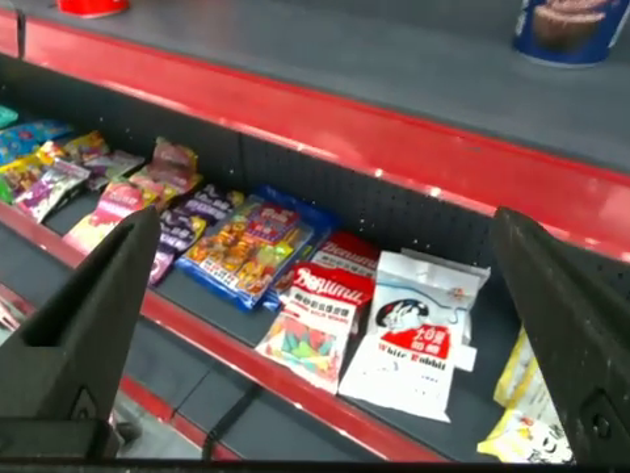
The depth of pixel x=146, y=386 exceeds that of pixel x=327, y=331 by 0.396 m.
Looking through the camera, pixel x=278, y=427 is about 0.944 m away.
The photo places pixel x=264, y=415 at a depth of 0.961 m.
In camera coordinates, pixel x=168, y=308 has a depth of 0.681 m.
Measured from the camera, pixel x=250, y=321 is 0.652 m away.
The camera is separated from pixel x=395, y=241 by 0.765 m.
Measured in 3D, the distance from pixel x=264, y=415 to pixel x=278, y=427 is 0.042 m.
